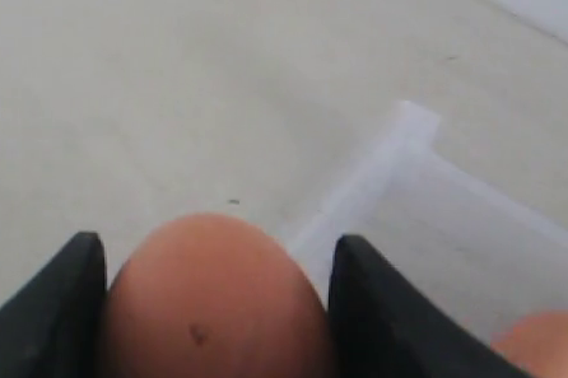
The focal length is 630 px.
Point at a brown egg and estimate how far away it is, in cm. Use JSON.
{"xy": [215, 354], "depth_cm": 8.4}
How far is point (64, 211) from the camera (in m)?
0.355
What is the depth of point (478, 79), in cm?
36.7
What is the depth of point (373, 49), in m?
0.390
